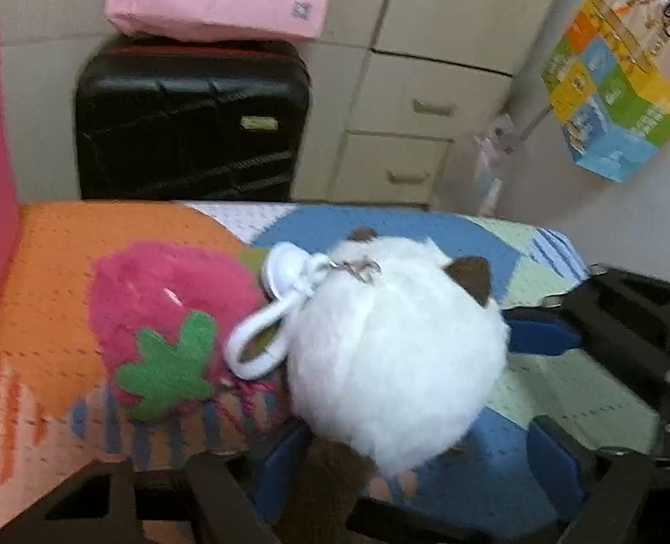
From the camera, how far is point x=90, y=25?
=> approximately 28.4 inches
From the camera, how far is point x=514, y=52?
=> approximately 37.9 inches
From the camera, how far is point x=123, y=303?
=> approximately 5.8 inches
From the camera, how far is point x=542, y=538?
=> approximately 4.2 inches
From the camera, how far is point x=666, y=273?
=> approximately 25.2 inches
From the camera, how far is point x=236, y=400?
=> approximately 7.3 inches
